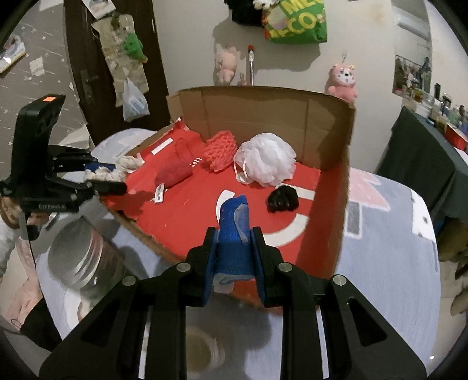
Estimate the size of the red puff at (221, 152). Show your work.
True size ≈ 6.0 cm
Edge pixels: (211, 138), (230, 165)
Size in the image = √((230 - 211)² + (165 - 138)²) = 33 px
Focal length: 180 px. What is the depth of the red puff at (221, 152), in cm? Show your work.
Depth = focal length × true size / size in the image = 180 × 6.0 / 33 = 32.7 cm
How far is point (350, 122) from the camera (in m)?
0.21
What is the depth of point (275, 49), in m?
0.85
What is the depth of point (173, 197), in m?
0.29
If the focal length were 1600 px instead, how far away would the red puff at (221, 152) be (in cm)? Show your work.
Depth = focal length × true size / size in the image = 1600 × 6.0 / 33 = 290.9 cm
